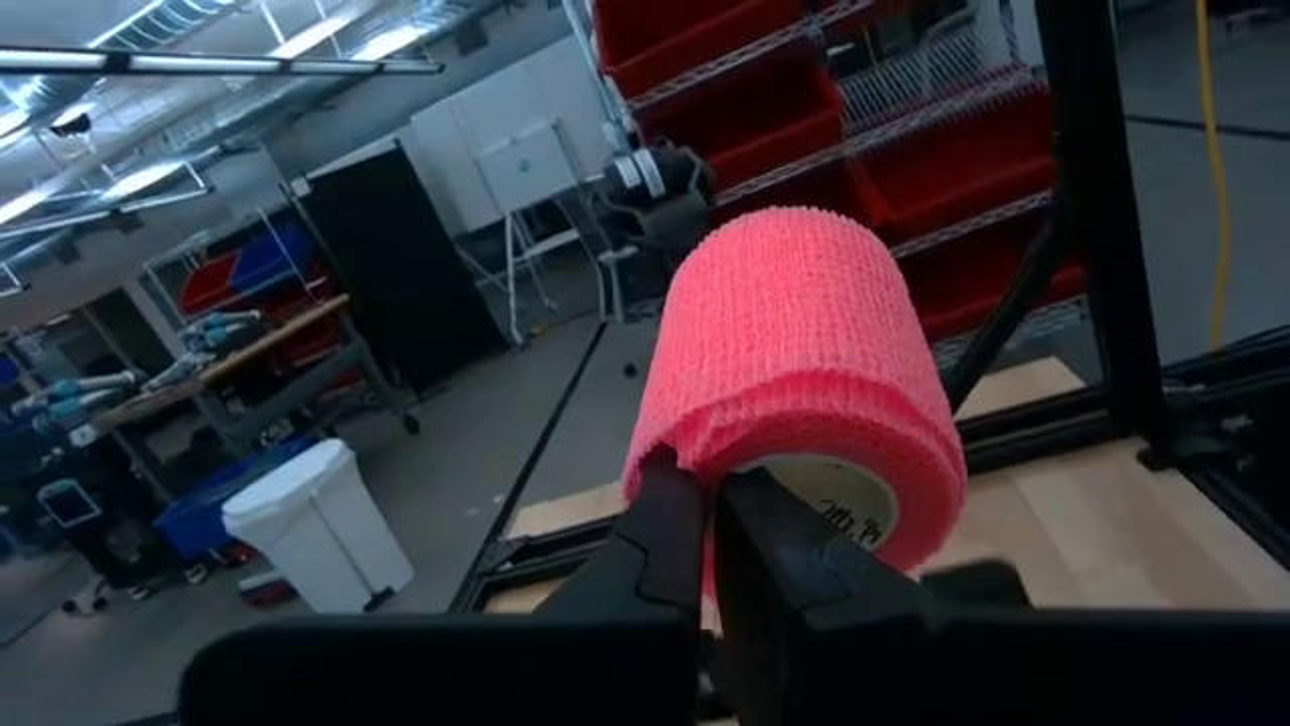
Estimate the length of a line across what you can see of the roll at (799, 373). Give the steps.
True size ~ 5.0 cm
Endpoints: (660, 337), (949, 412)
Apparent size = sqrt((949 - 660)**2 + (412 - 337)**2) = 299 px
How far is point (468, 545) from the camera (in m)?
2.610
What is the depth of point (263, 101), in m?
4.844
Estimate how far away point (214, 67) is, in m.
3.427
